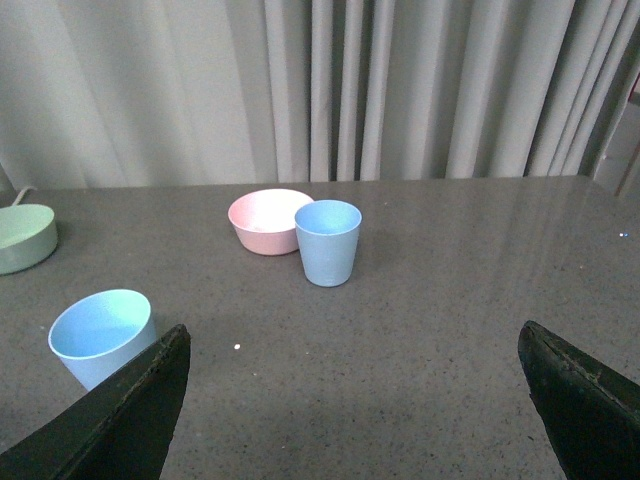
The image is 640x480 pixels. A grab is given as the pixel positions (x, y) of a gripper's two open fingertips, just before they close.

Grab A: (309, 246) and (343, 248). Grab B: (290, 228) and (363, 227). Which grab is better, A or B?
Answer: B

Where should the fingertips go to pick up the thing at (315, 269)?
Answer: [[289, 238], [366, 237]]

